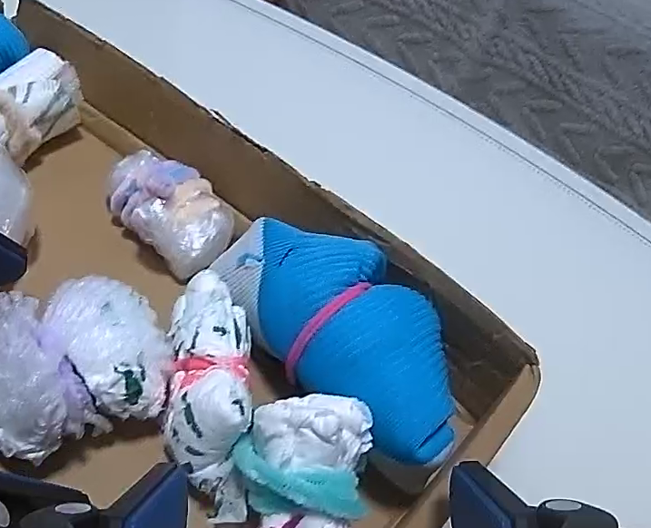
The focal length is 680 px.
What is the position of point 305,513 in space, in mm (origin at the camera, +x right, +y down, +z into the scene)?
(-5, 67, 173)

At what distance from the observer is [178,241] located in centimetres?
25.0

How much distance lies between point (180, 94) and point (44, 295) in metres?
0.100

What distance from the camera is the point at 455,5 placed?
1014mm

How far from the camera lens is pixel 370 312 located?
0.206 metres

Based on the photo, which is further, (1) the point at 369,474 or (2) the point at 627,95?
(2) the point at 627,95

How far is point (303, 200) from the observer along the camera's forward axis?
25.2 centimetres

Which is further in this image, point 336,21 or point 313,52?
point 336,21

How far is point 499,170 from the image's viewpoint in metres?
0.362

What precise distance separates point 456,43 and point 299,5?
29.9 centimetres

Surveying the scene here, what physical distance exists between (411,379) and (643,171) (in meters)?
0.941

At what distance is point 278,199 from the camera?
26.0 cm

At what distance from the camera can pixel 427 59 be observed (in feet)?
3.579

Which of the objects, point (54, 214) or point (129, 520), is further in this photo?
point (54, 214)

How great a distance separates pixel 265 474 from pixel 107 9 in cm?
35.1

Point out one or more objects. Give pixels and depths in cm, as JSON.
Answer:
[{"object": "cardboard tray", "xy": [505, 401], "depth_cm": 19.0}]

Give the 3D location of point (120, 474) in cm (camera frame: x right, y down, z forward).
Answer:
(-6.5, 6.6, 19.9)

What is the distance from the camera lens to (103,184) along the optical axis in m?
0.284
